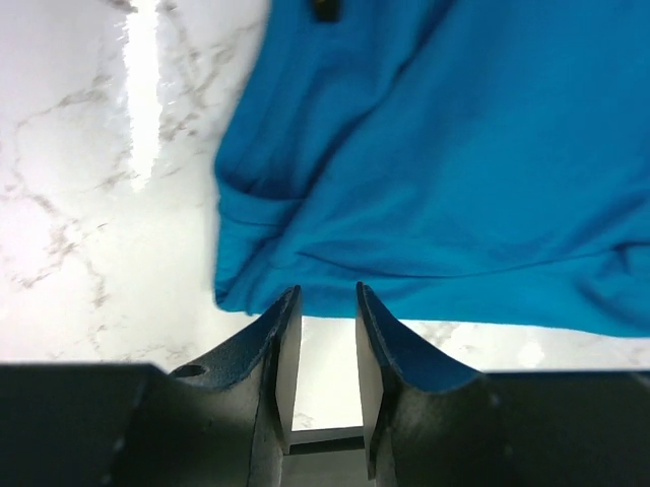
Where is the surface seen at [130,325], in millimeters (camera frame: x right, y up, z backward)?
(-110, -44, -217)

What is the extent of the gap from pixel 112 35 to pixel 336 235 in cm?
12.5

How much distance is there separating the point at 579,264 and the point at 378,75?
0.183 meters

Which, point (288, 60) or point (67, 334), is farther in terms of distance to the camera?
point (67, 334)

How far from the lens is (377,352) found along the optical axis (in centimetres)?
8.8

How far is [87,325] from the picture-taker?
211mm

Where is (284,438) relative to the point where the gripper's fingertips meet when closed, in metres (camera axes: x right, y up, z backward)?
(-0.010, -0.031, 0.048)

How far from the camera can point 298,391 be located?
0.285 metres

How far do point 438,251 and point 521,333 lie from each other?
131 mm

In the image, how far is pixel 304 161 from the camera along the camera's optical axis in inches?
6.89

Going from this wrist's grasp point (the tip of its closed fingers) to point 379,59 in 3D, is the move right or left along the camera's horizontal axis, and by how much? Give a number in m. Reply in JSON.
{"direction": "right", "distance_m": 0.021}

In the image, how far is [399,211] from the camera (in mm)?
202

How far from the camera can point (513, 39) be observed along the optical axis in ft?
0.528

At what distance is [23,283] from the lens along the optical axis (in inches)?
7.40

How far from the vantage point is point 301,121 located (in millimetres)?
165

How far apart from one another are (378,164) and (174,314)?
0.136 m

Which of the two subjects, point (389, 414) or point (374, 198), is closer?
point (389, 414)

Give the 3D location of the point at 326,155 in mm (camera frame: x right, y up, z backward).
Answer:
(-2, 40, -176)

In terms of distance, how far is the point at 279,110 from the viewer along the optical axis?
0.528 ft

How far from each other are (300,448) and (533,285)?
233mm

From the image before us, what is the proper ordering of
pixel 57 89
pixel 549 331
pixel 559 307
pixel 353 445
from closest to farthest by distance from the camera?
pixel 57 89 < pixel 559 307 < pixel 549 331 < pixel 353 445

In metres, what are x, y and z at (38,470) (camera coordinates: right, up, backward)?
(-0.021, -0.016, -0.029)

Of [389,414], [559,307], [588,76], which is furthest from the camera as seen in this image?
[559,307]

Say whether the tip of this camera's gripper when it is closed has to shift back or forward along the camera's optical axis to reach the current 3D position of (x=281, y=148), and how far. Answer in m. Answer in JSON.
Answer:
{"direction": "forward", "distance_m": 0.021}

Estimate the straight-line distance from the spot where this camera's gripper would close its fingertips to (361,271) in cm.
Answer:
7.5

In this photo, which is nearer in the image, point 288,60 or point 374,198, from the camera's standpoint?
point 288,60

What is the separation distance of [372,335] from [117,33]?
133 mm
